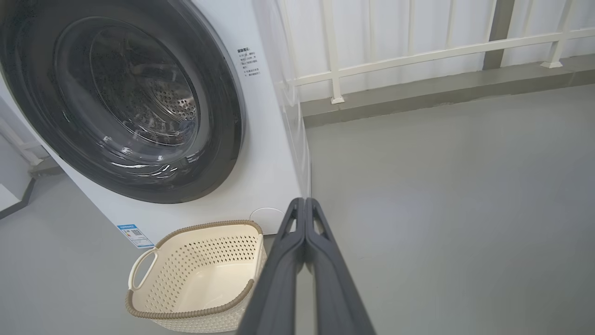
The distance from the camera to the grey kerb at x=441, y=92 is 40 inches.
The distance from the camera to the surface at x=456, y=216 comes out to 22 inches.
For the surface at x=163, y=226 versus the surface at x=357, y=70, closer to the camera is the surface at x=163, y=226.
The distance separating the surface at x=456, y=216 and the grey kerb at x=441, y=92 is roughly 27 inches.
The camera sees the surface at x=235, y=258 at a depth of 23 inches.
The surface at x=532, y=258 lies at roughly 17 inches from the camera.
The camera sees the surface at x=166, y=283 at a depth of 21 inches.
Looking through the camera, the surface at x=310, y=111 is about 44 inches away.
